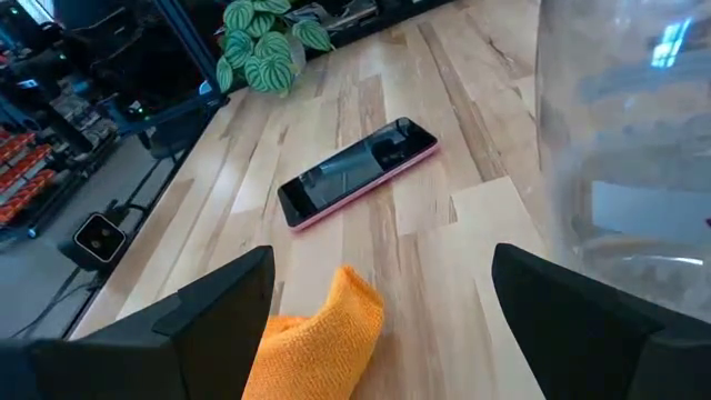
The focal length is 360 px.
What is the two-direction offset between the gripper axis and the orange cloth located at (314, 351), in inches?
1.2 inches to the left and 3.1 inches down
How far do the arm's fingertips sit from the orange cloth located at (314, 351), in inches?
approx 3.8 inches
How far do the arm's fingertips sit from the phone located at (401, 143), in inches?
approx 10.0 inches
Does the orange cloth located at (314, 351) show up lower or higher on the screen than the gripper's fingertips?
lower
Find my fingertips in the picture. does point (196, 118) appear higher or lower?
higher
